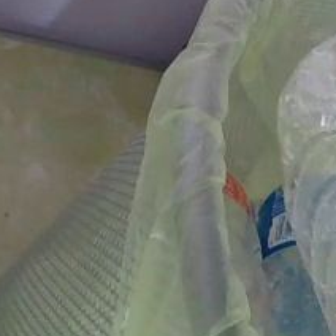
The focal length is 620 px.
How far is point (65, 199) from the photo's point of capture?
457 mm

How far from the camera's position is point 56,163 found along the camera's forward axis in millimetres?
466

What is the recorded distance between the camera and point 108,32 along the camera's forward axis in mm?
545

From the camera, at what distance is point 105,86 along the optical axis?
53.2 cm

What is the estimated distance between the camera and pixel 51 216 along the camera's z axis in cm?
44.2

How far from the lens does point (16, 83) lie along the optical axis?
476 millimetres
